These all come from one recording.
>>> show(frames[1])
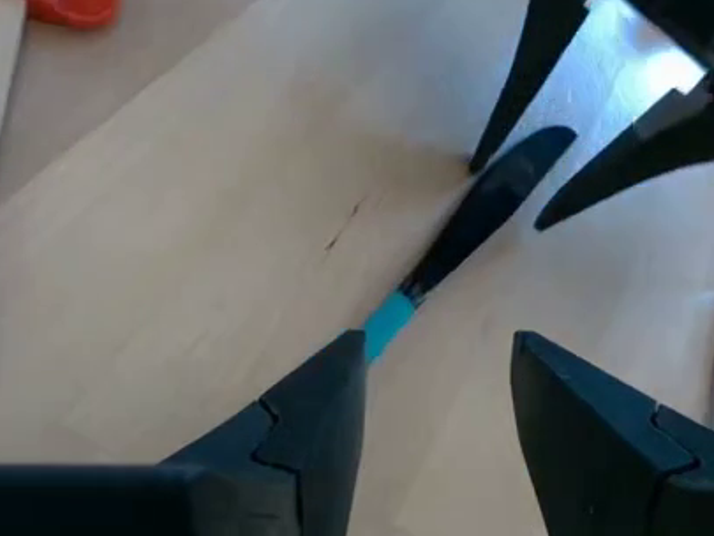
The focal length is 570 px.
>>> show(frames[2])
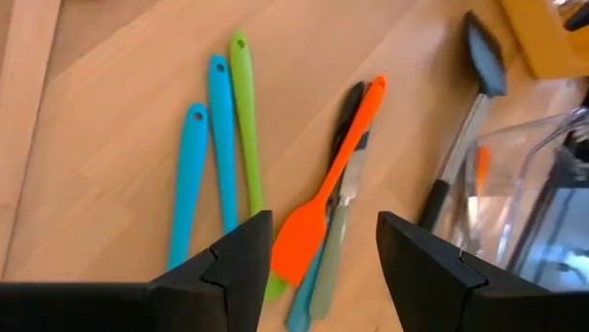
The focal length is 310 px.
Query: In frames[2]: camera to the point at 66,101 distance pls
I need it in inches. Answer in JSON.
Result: {"value_in": 7.5}
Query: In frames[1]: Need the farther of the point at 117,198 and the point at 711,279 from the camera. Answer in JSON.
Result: {"value": "point at 711,279"}
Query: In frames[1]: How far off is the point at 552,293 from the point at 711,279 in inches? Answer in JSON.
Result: {"value_in": 4.5}
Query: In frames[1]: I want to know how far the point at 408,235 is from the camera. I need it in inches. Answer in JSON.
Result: {"value_in": 8.1}
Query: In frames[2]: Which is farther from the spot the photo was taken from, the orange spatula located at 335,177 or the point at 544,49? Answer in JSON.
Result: {"value": "point at 544,49"}
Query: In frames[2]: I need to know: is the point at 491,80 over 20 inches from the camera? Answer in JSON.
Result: {"value": false}
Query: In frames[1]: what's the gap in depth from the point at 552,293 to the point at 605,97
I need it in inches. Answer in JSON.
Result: {"value_in": 2.0}
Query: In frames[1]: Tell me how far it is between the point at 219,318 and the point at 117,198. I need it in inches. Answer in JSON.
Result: {"value_in": 1.7}
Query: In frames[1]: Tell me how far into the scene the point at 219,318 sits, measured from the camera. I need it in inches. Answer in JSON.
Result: {"value_in": 6.6}
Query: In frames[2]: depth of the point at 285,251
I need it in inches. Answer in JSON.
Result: {"value_in": 9.6}
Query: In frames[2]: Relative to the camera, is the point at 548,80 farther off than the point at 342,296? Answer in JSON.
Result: {"value": true}
